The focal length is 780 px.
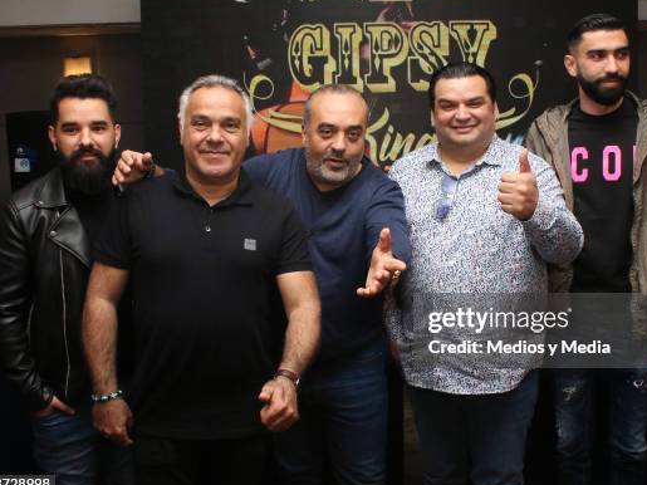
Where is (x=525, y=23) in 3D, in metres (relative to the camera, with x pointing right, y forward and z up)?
(1.19, 4.55, 1.29)

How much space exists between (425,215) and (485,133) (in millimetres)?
262

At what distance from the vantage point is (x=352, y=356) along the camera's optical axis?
6.78 ft

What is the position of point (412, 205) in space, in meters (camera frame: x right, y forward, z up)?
(0.23, 2.03, 0.10)

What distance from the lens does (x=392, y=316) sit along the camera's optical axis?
83.3 inches

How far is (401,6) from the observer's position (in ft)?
15.3

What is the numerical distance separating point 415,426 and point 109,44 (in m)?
4.85

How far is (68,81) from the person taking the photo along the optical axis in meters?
1.98

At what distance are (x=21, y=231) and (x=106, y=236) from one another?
247mm

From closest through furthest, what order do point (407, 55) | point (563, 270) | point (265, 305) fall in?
point (265, 305) → point (563, 270) → point (407, 55)

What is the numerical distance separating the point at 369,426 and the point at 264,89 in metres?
3.05

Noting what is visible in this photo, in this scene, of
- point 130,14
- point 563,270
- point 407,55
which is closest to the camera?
point 563,270

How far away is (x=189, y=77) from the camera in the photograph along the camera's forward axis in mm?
4647

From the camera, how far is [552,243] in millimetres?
1897

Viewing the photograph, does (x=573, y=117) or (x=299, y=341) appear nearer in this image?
(x=299, y=341)

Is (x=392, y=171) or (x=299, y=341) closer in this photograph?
(x=299, y=341)

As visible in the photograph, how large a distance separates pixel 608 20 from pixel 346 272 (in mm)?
1068

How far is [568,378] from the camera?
2186 millimetres

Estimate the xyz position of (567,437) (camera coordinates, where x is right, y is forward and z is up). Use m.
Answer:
(0.70, 2.21, -0.56)

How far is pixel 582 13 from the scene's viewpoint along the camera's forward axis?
447 centimetres

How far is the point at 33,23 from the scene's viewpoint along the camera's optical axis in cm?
559

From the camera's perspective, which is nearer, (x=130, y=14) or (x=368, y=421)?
(x=368, y=421)

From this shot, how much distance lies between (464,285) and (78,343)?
3.15 ft
